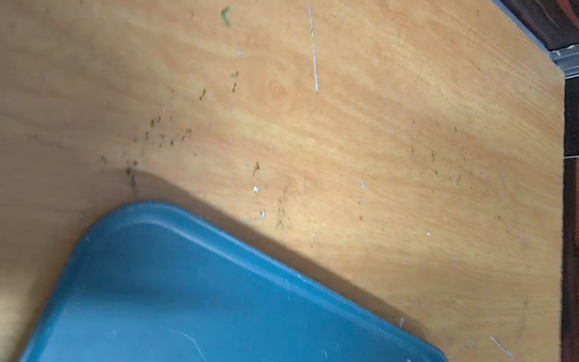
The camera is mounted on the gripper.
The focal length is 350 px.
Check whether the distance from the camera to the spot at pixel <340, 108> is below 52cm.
Yes
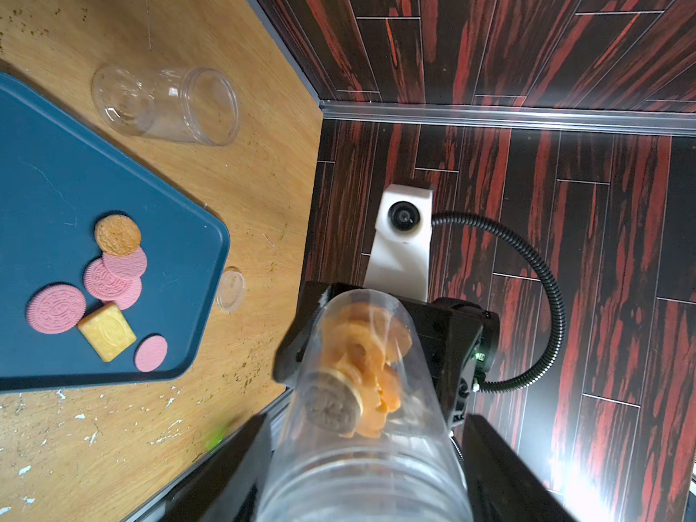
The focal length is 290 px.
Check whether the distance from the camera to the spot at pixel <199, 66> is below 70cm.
Yes
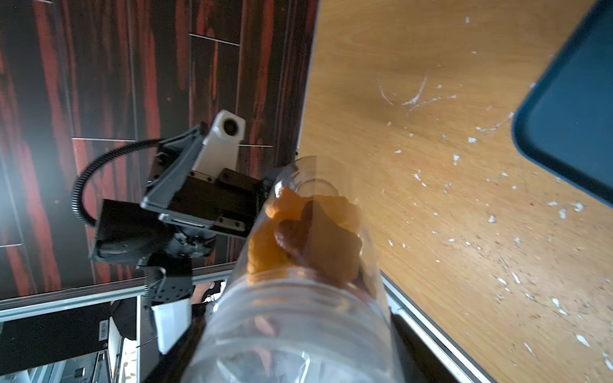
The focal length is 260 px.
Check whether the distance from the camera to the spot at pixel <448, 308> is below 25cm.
No
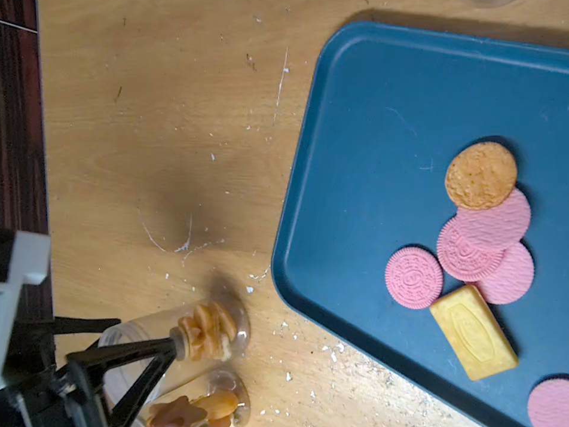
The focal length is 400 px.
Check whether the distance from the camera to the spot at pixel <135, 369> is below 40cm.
Yes
